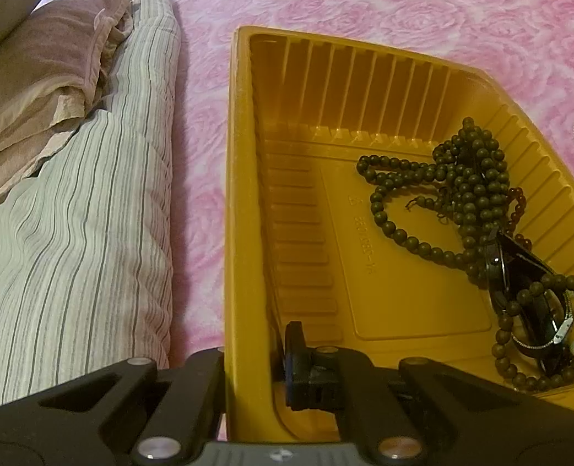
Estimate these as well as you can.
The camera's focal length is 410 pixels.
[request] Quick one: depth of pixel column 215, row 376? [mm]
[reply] 93
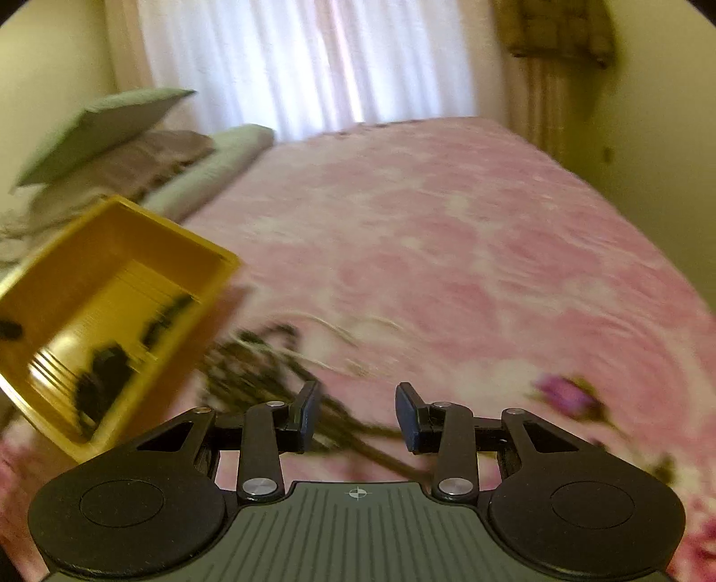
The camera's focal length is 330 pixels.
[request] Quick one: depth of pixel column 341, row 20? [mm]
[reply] 1256
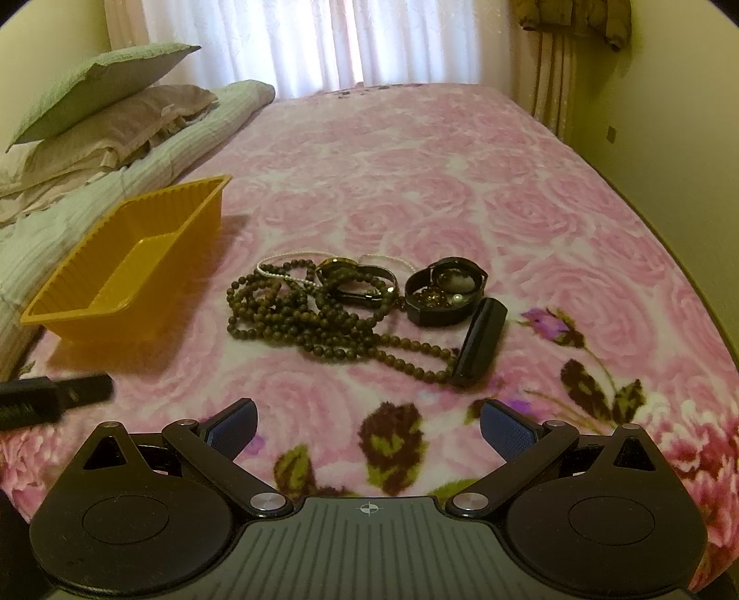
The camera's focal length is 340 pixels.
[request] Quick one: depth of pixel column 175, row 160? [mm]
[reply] 589
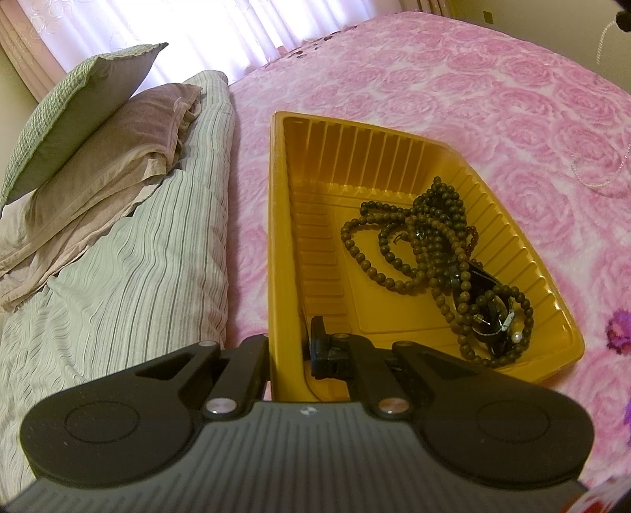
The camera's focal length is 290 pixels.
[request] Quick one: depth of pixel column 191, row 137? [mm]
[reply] 534
